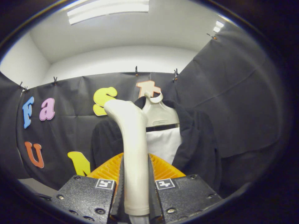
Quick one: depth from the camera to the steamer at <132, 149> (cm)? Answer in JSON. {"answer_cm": 10.9}
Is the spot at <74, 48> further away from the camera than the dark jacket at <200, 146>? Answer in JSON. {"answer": true}
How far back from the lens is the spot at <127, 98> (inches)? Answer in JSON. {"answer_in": 27.6}
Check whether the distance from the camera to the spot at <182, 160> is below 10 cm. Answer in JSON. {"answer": false}
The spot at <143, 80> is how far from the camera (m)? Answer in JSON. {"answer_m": 0.785}
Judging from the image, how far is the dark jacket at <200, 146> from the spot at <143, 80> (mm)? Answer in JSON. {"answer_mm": 704}
